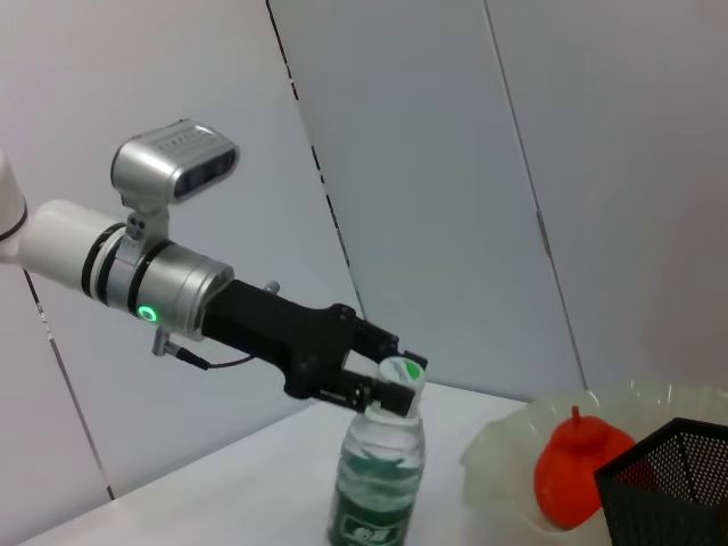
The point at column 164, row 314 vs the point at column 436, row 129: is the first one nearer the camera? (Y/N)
Y
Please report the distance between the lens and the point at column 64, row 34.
approximately 83.2 cm
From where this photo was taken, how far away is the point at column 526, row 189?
approximately 66.4 cm
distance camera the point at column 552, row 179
approximately 63.1 cm
